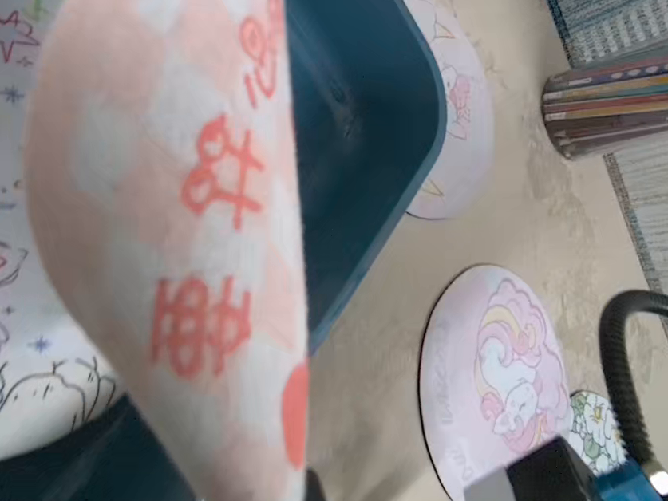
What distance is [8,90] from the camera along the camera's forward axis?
0.199 meters

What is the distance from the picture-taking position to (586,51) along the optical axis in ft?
1.935

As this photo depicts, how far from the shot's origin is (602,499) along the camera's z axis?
0.675 feet

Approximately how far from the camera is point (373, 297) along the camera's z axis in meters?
0.356

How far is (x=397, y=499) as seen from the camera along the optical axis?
1.148 feet

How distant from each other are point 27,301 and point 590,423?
18.35 inches

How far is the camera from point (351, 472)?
330 millimetres

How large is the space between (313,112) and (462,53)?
0.180 m

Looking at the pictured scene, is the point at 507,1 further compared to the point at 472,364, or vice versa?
the point at 507,1

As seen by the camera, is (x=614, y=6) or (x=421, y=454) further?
(x=614, y=6)

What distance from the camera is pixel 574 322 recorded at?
0.502 meters

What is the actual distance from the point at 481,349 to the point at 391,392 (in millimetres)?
97

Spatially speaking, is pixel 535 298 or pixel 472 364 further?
pixel 535 298

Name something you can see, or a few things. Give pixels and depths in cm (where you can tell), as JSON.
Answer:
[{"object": "pink checkered coaster", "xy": [189, 164]}, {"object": "teal storage box", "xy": [405, 79], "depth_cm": 32.2}]

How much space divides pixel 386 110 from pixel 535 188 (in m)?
0.210

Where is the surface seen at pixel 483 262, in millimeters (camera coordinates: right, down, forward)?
(116, 7, 431)

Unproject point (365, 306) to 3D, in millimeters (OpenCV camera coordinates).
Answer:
(19, 32, 351)

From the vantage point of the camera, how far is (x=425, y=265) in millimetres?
389
